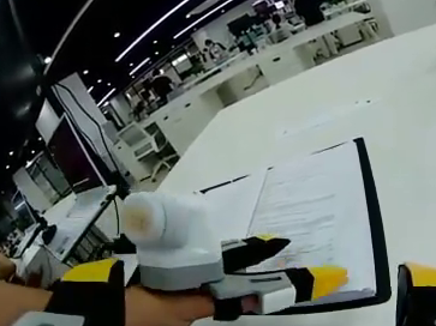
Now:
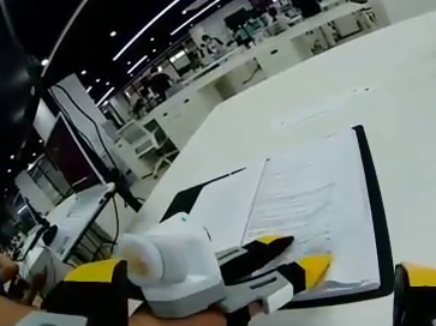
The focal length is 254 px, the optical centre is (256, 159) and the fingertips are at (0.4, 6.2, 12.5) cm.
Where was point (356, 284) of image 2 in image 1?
[356, 292]
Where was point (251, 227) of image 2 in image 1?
[252, 232]
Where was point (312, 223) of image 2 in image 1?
[313, 232]
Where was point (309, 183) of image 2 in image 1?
[310, 193]
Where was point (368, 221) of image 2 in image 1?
[366, 231]
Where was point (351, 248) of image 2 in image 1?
[350, 257]
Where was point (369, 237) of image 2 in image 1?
[367, 247]
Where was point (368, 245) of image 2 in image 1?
[366, 254]
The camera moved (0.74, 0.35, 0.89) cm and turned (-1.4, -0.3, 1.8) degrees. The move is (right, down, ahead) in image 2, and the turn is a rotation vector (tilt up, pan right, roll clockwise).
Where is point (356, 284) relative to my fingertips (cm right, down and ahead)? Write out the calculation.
Match in image 1: (356, 292)
Lens distortion: too large to triangulate
Depth ≈ 20.9 cm
Right of the camera ≈ 9.7 cm
Down from the camera ≈ 12.1 cm
From the fingertips = (right, down, depth) - fingertips = (9.7, 12.1, 20.9) - (0.4, 6.2, 12.5) = (9.3, 5.9, 8.4) cm
Is that point where the fingertips would close? no
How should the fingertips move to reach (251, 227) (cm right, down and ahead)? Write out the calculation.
Match in image 1: (252, 232)
Lens distortion: small
Without the rotation = (252, 232) rotated by (1.4, 0.3, -1.8) degrees = (256, 225)
Disparity in x = 256 - 251 = 5 px, too small to triangulate
Depth ≈ 37.3 cm
Right of the camera ≈ -0.7 cm
Down from the camera ≈ 10.3 cm
From the fingertips = (right, down, depth) - fingertips = (-0.7, 10.3, 37.3) - (0.4, 6.2, 12.5) = (-1.1, 4.1, 24.8) cm
Is that point where the fingertips would close? no
